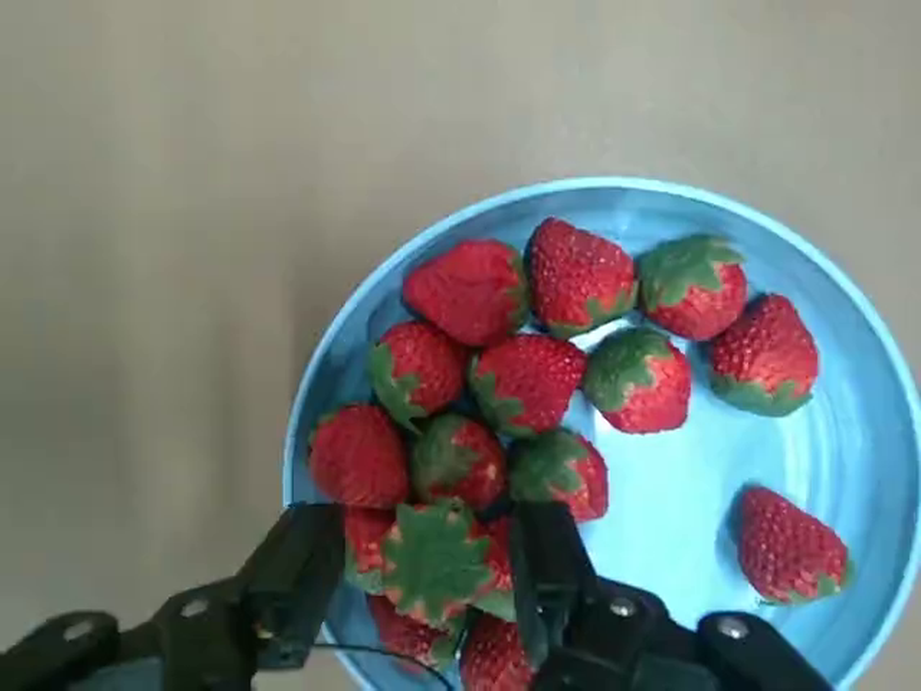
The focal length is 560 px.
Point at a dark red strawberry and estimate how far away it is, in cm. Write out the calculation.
Pixel: (540, 377)
Edges: (469, 365), (570, 399)
Size in the image = √((570 − 469)² + (399 − 365)²) = 107 px
Physical size ≈ 3.2 cm
Depth = focal length × physical size / size in the image = 560 × 3.2 / 107 = 16.7 cm
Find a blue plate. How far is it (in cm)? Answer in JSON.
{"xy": [849, 418], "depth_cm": 17.7}
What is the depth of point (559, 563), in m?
0.111
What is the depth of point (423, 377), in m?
0.165
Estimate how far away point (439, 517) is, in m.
0.154
